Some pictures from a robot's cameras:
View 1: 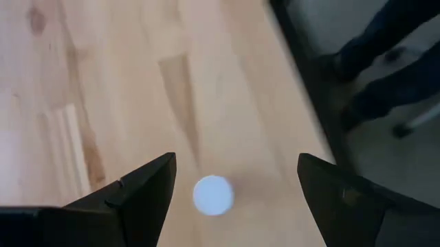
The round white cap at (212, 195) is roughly 0.029 meters across.
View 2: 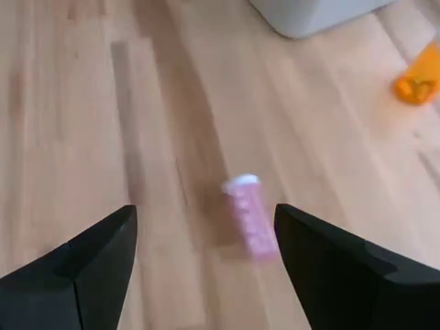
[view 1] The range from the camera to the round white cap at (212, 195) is 0.151 meters.
